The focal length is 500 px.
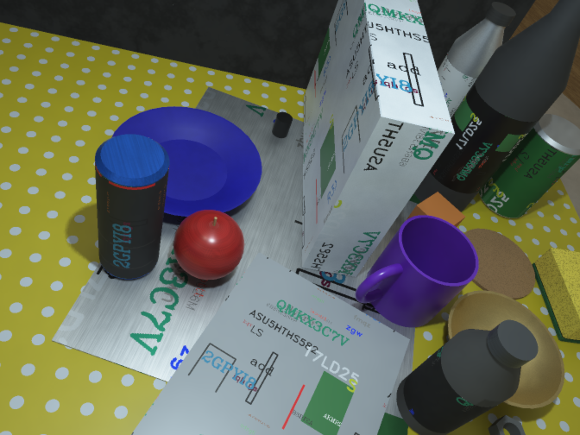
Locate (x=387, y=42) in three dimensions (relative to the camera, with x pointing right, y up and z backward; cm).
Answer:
(8.2, 14.8, -42.6)

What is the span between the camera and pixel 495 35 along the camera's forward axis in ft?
1.939

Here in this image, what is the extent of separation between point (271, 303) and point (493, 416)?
9.02 inches

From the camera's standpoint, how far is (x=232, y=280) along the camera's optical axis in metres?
0.476

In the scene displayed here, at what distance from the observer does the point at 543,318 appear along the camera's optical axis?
554mm

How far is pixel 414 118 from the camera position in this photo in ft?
1.200

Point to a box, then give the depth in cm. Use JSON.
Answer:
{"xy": [368, 130], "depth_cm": 38.0}

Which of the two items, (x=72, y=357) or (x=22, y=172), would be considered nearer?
(x=72, y=357)

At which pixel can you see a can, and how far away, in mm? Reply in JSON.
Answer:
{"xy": [534, 167], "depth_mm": 578}

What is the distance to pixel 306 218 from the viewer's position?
1.729ft

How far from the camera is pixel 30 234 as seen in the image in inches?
17.75

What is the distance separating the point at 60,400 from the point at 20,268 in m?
0.125

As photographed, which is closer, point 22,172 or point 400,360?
point 400,360

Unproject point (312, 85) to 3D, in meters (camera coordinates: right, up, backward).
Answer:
(0.029, 0.167, -0.637)

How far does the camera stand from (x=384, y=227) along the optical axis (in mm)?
454

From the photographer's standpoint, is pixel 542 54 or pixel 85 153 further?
pixel 85 153

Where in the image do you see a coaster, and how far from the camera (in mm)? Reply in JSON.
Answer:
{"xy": [501, 264], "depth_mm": 583}

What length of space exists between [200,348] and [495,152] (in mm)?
364

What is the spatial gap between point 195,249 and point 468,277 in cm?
24.8

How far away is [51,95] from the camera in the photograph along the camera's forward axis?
1.858 ft
